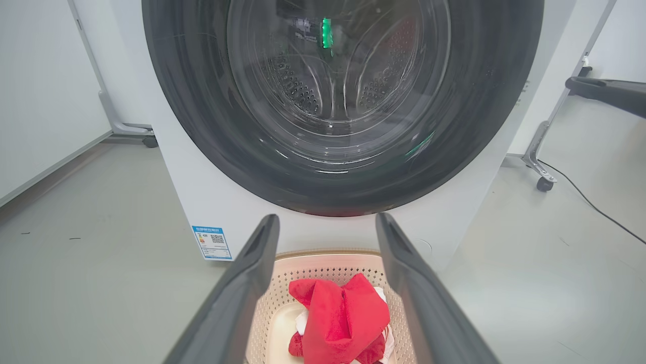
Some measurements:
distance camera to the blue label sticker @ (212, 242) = 0.53 meters.
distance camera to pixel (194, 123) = 0.33 meters.
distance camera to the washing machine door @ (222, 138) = 0.35 meters.
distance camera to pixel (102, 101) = 0.94 meters.
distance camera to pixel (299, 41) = 0.34 meters.
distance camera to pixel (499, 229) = 0.84 meters.
